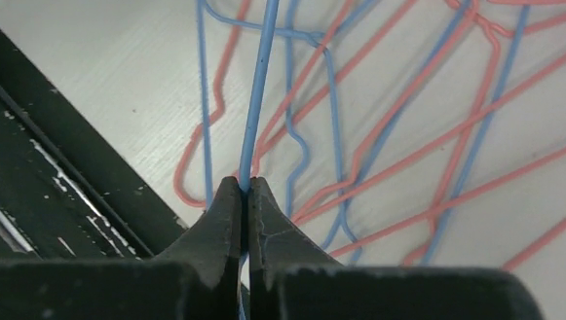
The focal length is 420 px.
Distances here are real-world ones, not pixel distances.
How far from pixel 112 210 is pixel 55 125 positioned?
0.085 meters

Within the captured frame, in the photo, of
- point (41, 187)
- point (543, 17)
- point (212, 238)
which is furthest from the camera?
point (41, 187)

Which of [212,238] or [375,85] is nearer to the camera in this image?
[212,238]

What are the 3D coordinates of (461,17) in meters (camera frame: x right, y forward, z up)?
(0.126, 0.302, 0.101)

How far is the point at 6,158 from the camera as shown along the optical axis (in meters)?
0.326

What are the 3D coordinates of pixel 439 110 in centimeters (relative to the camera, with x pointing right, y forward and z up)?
(11.0, 30.5, 3.6)

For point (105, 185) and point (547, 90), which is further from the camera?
point (105, 185)

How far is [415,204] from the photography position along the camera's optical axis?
1.010ft

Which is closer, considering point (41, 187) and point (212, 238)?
point (212, 238)

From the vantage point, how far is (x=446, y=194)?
30.7cm

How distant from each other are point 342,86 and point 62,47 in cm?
22.6

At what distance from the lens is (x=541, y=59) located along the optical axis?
0.984 ft

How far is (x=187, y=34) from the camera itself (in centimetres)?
31.7

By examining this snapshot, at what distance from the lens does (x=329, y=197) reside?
31.3 cm

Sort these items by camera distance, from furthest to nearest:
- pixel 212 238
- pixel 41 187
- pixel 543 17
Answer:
1. pixel 41 187
2. pixel 543 17
3. pixel 212 238

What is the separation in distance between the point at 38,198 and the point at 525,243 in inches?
14.30

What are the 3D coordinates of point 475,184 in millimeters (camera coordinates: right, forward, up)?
(134, 305, -17)

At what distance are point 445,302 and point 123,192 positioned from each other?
1.058 feet

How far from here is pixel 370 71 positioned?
1.010 ft

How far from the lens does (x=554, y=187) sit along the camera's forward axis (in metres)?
0.301

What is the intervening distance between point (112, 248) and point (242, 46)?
0.611 feet

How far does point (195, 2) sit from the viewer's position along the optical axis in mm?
315

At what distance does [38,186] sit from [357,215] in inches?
9.87
